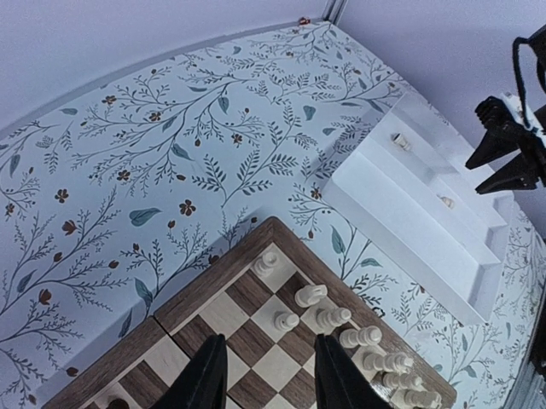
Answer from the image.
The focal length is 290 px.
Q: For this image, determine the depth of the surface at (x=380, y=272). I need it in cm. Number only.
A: 29.8
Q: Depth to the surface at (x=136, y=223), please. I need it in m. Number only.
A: 0.264
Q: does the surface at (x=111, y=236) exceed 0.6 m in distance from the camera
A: No.
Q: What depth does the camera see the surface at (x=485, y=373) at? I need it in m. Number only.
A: 0.260
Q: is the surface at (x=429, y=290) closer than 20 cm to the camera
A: No.
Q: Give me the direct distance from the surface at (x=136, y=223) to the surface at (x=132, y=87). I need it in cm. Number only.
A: 20.2
